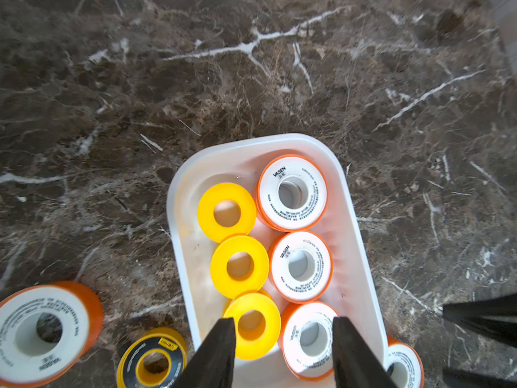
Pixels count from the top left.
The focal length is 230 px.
Input: Considering the location of the white storage box at 234,162, what displacement along the camera's left/right, up/down and forward/back would the orange white-faced tape spool at 290,193 need to reach it?
Output: left by 56mm, up by 29mm and back by 10mm
Input: so is the plain yellow spool at 225,191 more than 120mm from the fingertips in a straight line or what?
Output: yep
